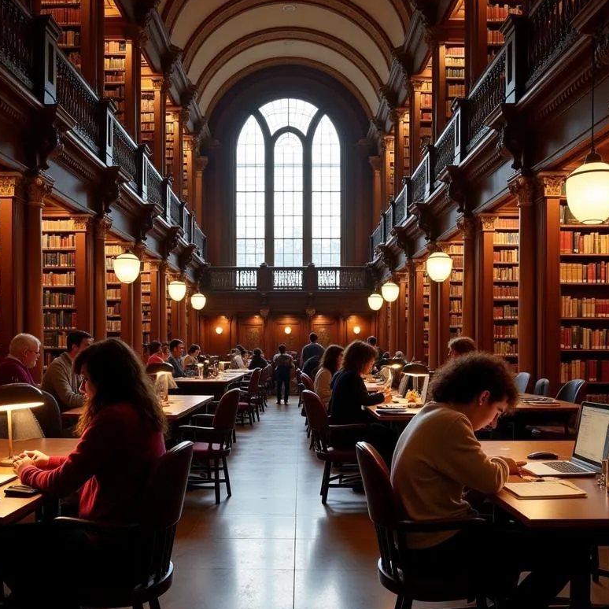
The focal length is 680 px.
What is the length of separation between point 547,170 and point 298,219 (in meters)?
14.0

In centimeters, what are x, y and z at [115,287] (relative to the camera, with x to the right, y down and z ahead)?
(-316, -28, 1117)

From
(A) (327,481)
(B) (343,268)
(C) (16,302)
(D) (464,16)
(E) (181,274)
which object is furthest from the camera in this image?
(B) (343,268)

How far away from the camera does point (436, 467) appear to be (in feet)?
7.50

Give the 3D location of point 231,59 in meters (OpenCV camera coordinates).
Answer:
(-1.99, -6.66, 18.65)

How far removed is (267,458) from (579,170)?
4.46 metres

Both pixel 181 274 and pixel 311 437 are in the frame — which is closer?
pixel 311 437

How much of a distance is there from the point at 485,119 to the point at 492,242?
1.71 meters

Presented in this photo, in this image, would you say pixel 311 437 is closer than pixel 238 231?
Yes

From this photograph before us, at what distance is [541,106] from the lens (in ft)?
20.9

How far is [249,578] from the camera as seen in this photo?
3473 millimetres

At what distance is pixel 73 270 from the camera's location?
342 inches

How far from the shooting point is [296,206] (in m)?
20.2

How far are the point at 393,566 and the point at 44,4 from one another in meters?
8.81

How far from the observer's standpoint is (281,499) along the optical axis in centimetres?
530

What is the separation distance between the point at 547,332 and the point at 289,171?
1451 centimetres

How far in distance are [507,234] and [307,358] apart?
589cm

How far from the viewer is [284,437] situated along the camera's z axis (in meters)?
8.88

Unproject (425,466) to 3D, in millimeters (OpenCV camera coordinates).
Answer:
(413, 557, 2306)

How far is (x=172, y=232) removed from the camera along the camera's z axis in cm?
1295

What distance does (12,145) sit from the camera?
6.14m

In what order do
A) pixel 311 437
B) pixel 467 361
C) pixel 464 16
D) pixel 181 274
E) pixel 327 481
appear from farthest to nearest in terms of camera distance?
1. pixel 181 274
2. pixel 464 16
3. pixel 311 437
4. pixel 327 481
5. pixel 467 361

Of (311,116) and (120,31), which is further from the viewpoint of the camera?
(311,116)
